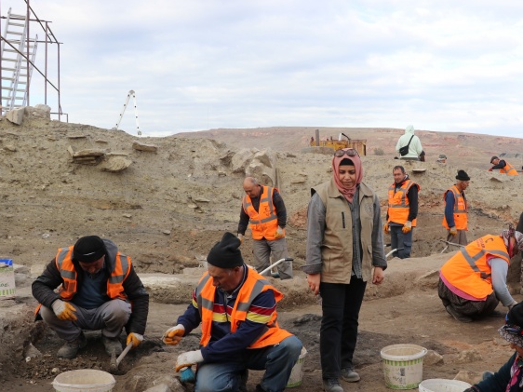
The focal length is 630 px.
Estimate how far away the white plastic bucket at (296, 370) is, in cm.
446.5
